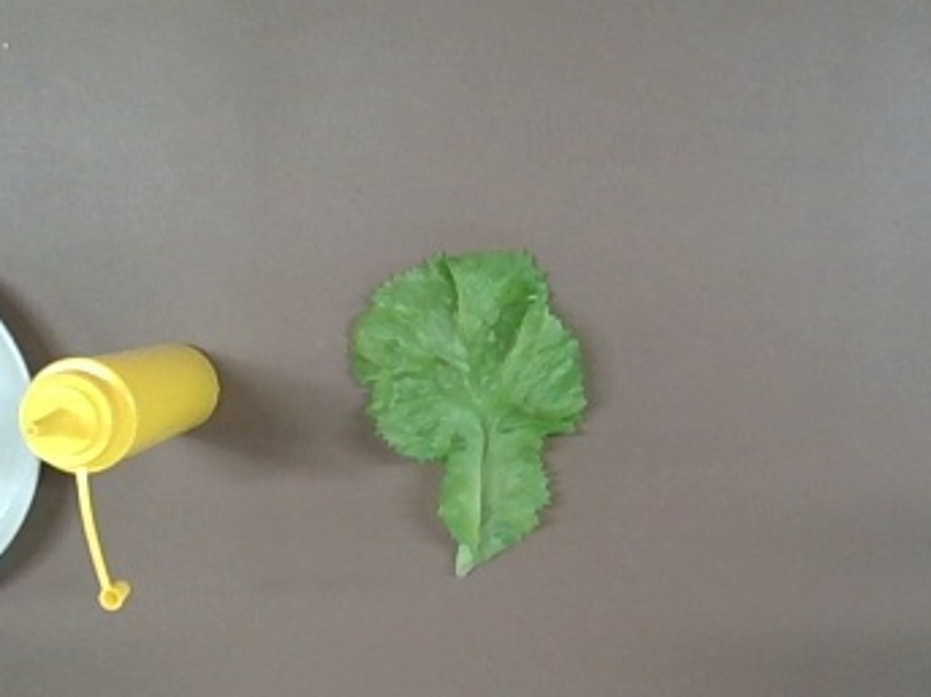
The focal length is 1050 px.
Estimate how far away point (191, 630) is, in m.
0.588
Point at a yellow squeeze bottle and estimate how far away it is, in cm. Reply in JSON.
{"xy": [93, 413], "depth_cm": 41.7}
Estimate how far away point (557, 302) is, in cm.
55.0
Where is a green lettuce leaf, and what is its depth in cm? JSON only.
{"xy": [465, 362], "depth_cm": 54.2}
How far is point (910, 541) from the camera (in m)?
0.564
